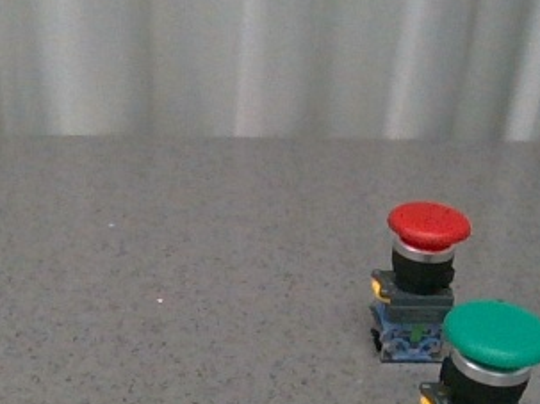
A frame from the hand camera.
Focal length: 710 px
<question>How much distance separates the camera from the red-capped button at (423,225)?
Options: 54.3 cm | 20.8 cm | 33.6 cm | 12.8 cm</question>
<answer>33.6 cm</answer>
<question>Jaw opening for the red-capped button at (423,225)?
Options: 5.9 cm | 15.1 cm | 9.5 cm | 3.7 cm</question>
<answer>3.7 cm</answer>
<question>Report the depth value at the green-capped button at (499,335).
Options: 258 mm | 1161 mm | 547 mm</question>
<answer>258 mm</answer>
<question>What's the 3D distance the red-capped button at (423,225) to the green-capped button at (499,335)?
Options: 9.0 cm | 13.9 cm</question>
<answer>9.0 cm</answer>
